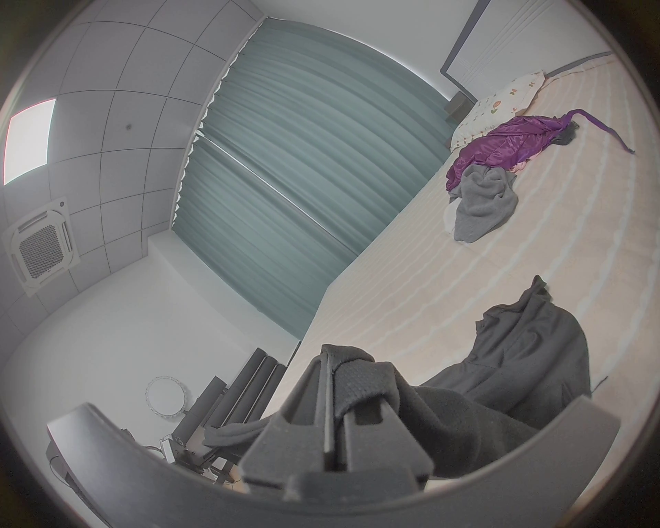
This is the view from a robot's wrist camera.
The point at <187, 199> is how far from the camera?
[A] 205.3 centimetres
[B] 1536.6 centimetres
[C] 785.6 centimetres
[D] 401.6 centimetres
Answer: [A] 205.3 centimetres
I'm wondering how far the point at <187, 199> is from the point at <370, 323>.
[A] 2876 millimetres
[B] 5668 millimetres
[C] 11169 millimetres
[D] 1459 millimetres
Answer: [A] 2876 millimetres
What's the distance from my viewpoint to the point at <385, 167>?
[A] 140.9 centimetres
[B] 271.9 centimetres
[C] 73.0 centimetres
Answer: [A] 140.9 centimetres
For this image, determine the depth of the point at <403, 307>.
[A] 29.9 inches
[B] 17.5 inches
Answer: [B] 17.5 inches
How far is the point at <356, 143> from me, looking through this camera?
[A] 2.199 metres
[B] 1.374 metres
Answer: [B] 1.374 metres
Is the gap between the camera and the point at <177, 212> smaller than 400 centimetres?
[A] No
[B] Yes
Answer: [B] Yes
